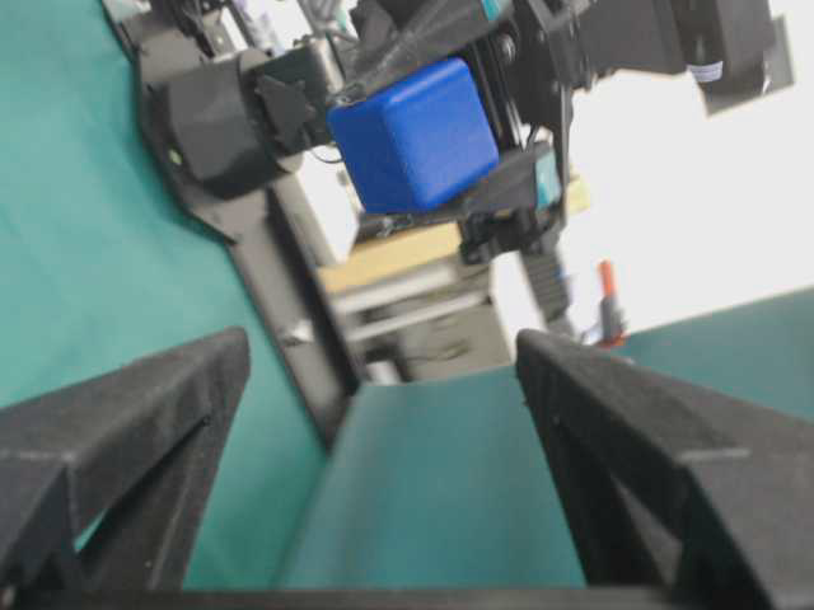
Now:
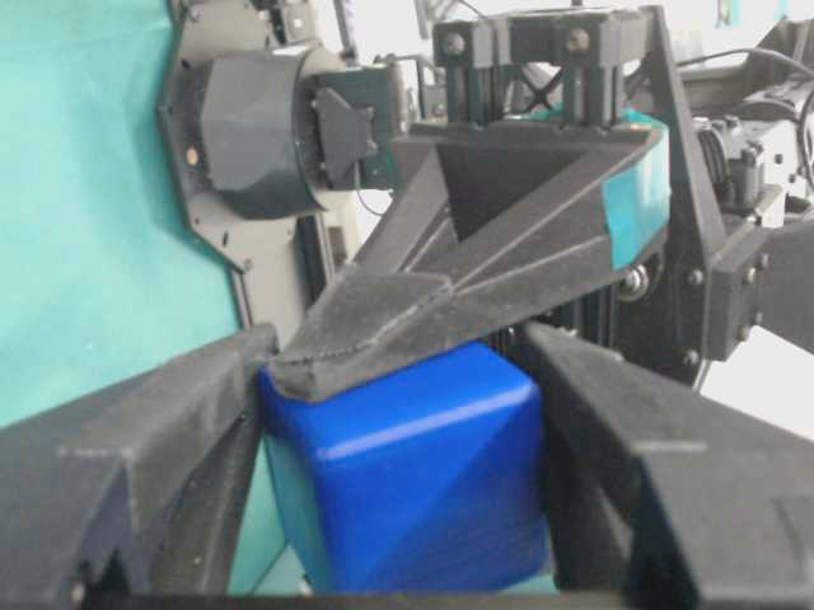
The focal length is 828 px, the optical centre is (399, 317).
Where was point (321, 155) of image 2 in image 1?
[273, 129]
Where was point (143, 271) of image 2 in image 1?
[164, 253]
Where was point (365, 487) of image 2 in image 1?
[399, 122]
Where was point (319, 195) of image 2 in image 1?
[281, 160]
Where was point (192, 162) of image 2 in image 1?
[176, 161]
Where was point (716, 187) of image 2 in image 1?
[546, 7]
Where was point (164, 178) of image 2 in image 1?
[158, 180]
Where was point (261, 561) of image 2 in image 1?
[318, 482]
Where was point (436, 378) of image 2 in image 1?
[415, 82]
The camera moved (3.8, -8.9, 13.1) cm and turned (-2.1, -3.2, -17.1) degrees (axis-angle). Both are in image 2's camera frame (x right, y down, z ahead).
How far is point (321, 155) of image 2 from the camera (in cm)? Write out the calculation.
Same point in image 1: (273, 129)
Lens distortion: small
With the camera's turn undone = (273, 129) rotated by (2.1, 3.2, 17.1) degrees = (384, 76)
Shift in y = 76 − 155 = -79 px
Pixels from centre = 76 − 317 = -241 px
Depth = (focal length × move down − pixels from centre × move ahead) / shift = (828 × (-8.9) − (-241) × 13.1) / (-79) = (-7369.2 − (-3157.1)) / (-79) = -4212.1 / (-79) = 53.3 cm
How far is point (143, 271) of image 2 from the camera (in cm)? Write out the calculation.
Same point in image 1: (164, 253)
Lens distortion: small
With the camera's turn undone = (164, 253) rotated by (2.1, 3.2, 17.1) degrees = (245, 165)
Shift in y = 165 − 271 = -106 px
Pixels from centre = 165 − 317 = -152 px
Depth = (focal length × move down − pixels from centre × move ahead) / shift = (828 × (-8.9) − (-152) × 13.1) / (-106) = (-7369.2 − (-1991.2)) / (-106) = -5378 / (-106) = 50.7 cm
